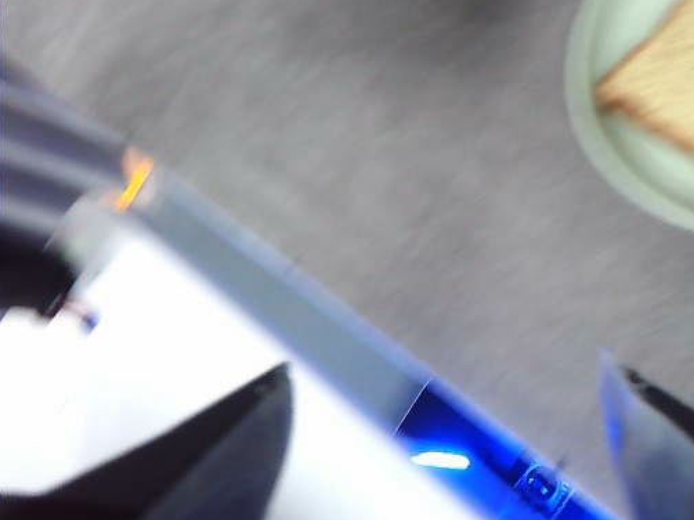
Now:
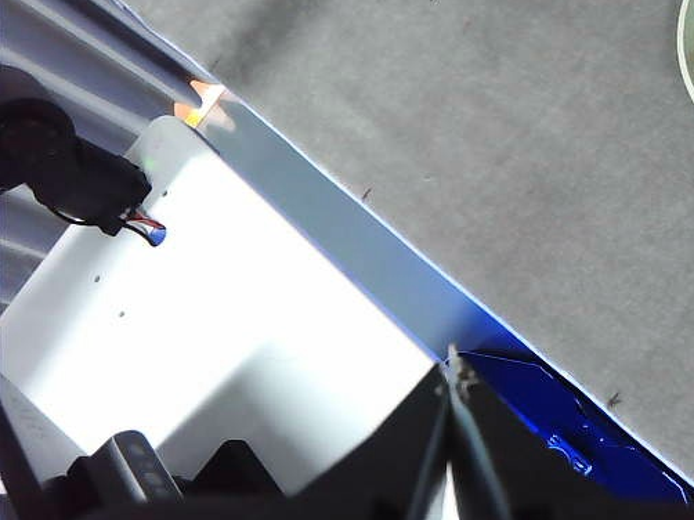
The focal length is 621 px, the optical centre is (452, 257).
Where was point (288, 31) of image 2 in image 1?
[194, 100]
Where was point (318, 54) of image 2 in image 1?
[227, 123]
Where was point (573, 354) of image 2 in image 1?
[514, 419]
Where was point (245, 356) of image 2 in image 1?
hidden
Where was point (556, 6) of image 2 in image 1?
[458, 57]
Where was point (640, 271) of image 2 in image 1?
[569, 327]
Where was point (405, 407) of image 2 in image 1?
on the gripper
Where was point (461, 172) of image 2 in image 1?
[383, 237]
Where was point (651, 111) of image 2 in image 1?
[562, 160]
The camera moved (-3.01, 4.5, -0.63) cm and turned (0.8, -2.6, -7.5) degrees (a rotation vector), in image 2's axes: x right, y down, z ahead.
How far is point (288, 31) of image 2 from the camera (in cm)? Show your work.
In image 1: (194, 100)
Lens distortion: small
Corrected for the turn = (194, 100) rotated by (-0.8, 2.6, 7.5) degrees = (249, 82)
Parallax in y = 82 - 31 = 51 px
Pixels from centre = 82 - 257 = -175 px
Depth = (focal length * move down - pixels from centre * move ahead) / parallax = (621 * 4.5 - (-175) * (-0.63)) / 51 = (2794.5 - 110.25) / 51 = 2684.25 / 51 = 52.6 cm
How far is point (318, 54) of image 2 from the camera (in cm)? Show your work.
In image 1: (227, 123)
Lens distortion: small
Corrected for the turn = (227, 123) rotated by (-0.8, 2.6, 7.5) degrees = (277, 108)
Parallax in y = 108 - 54 = 54 px
Pixels from centre = 108 - 257 = -149 px
Depth = (focal length * move down - pixels from centre * move ahead) / parallax = (621 * 4.5 - (-149) * (-0.63)) / 54 = (2794.5 - 93.87) / 54 = 2700.63 / 54 = 50.0 cm
